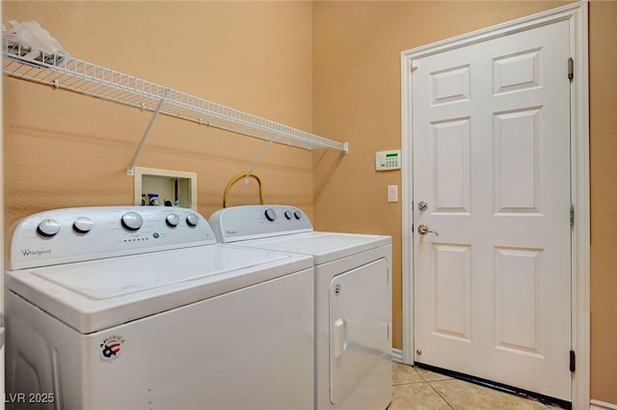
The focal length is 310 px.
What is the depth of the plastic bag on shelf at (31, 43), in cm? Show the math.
Opposite edges: (3, 39), (67, 53)
Physical size ≈ 18.5 cm
Size in the image = √((67 − 3)² + (53 − 39)²) = 66 px
Distance from the camera = focal length × physical size / size in the image = 310 × 18.5 / 66 = 86.9 cm
